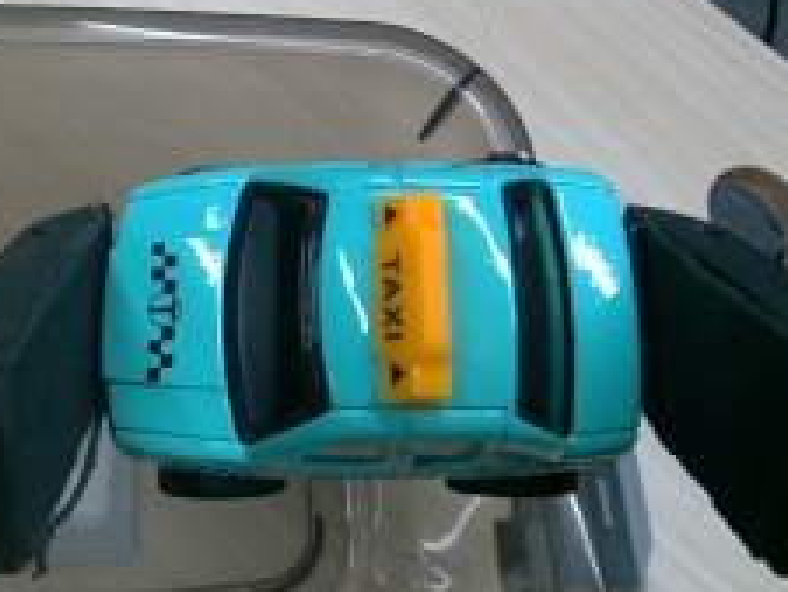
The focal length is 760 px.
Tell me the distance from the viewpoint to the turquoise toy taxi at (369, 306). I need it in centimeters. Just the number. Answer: 7.5
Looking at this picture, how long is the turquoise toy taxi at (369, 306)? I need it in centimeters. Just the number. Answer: 5.7
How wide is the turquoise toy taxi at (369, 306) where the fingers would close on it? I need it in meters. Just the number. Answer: 0.032
